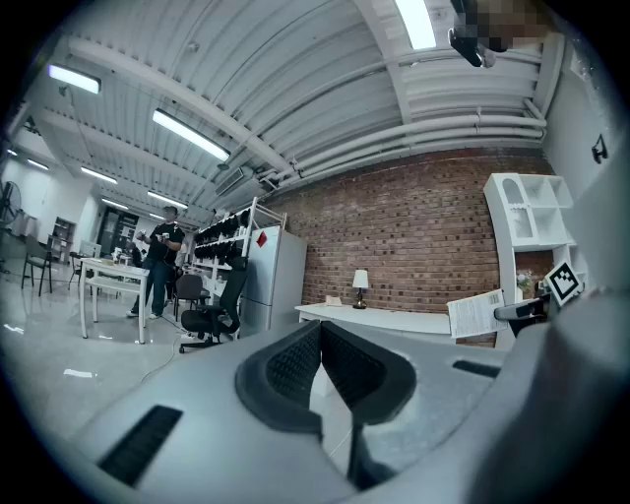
As far as I can tell, point x=254, y=128 is one hundred sixty-five centimetres from the camera.
Point x=296, y=112 lies at a distance from point x=254, y=128 of about sixty-six centimetres.
The vector from point x=312, y=196 to point x=271, y=117 has a length of one hundred twenty-two centimetres.
Straight-line distance, point x=372, y=225 to point x=425, y=157: one hundred ten centimetres.
From where the picture was taken, point x=425, y=157 is about one hundred thirty-seven centimetres away.
Along the camera's viewing axis, point x=296, y=112 is one hundred forty-four centimetres out.
Point x=372, y=225 lies at roughly one hundred sixty centimetres from the camera.
Point x=330, y=289 is at a depth of one hundred seventy-two centimetres.
